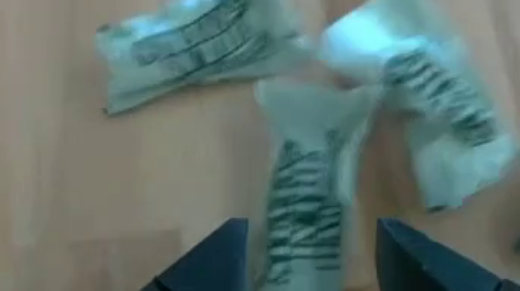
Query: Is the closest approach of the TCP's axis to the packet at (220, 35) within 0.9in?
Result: Nope
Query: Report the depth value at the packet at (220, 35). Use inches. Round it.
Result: 5in
